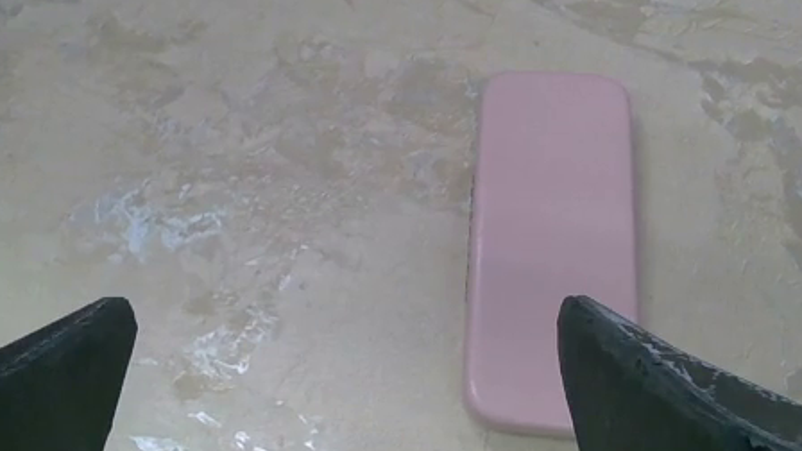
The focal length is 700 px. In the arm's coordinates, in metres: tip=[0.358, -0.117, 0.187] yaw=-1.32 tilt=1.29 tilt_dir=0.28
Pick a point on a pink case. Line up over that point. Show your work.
Pink case: pixel (552, 247)
Spot straight below the gripper: (388, 426)
Offset right in the image ≈ 0.071 m
Offset up in the image ≈ 0.067 m
Image right, in the arm's axes = (cos(yaw), sin(yaw)) = (cos(-1.32), sin(-1.32)) = (0.248, -0.969)
Image up, in the arm's axes = (-sin(yaw), cos(yaw)) = (0.969, 0.248)
Move = offset right × image right + offset up × image up = 0.071 × (0.248, -0.969) + 0.067 × (0.969, 0.248) = (0.083, -0.052) m
Goal = tip + move = (0.358, -0.117) + (0.083, -0.052) = (0.441, -0.169) m
Distance to move = √(0.083² + (-0.052)²) = 0.098 m
Already lined up (within 0.02 m)? 0.098 ≥ 0.02, so no
